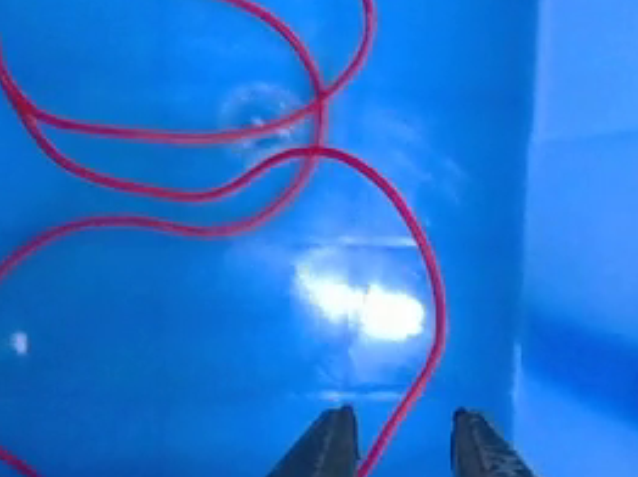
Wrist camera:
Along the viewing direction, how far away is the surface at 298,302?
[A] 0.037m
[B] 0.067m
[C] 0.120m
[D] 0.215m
D
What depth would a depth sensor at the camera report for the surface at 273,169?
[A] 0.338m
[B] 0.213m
B
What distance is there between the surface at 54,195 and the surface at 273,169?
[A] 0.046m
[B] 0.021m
A
